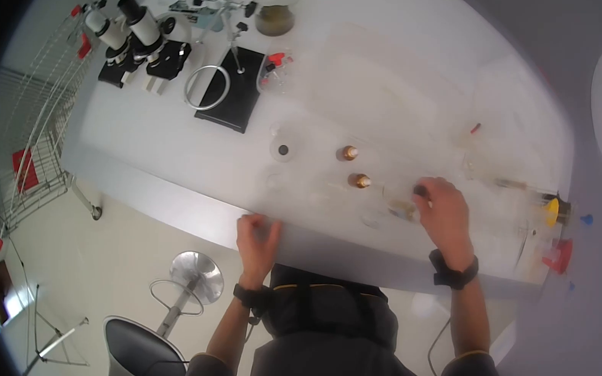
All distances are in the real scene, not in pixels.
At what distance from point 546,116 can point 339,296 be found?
77.9 cm

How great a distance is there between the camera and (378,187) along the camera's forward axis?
0.533 m

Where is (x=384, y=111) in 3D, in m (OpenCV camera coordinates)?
(0.190, -0.182, 0.501)

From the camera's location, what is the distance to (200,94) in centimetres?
47.1

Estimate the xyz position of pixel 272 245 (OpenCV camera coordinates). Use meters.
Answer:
(-0.057, 0.109, 0.438)

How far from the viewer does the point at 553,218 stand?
478mm

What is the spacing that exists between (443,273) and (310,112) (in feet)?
1.348

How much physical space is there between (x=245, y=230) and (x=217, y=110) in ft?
1.108

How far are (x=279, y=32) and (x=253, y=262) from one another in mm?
513

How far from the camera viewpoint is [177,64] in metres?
0.377

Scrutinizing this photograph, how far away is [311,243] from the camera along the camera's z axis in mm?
548

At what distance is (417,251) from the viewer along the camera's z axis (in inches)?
22.46

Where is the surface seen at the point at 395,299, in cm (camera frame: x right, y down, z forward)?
(66.8, 81.4, 147.0)

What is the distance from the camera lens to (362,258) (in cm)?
56.5

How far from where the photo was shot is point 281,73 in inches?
19.00

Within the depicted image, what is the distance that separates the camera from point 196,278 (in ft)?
4.325
